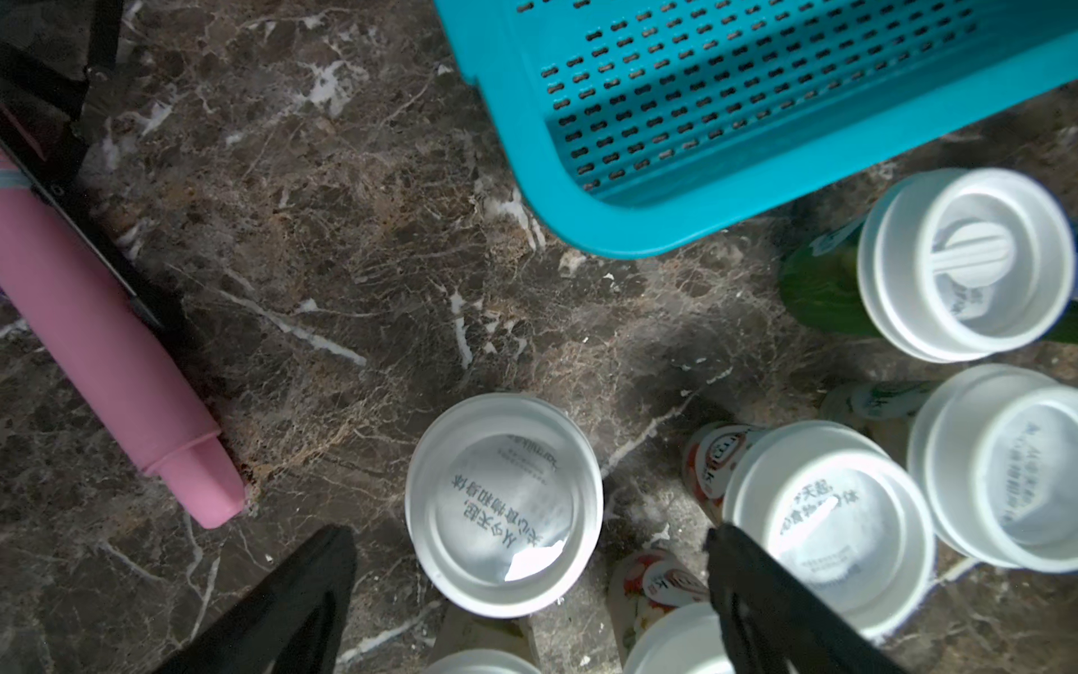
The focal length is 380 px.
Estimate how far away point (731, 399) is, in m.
0.21
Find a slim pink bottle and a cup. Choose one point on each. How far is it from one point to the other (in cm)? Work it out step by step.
Slim pink bottle: pixel (174, 424), depth ≈ 17.4 cm
Cup: pixel (503, 487), depth ≈ 13.5 cm
Offset in the image plane ≈ 15.5 cm
Depth offset = 17.4 − 13.5 = 3.9 cm
Total distance = √(offset in the image plane² + depth offset²) = √(15.5² + 3.9²) = 16.0 cm
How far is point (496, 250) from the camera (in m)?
0.21
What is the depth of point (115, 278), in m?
0.18
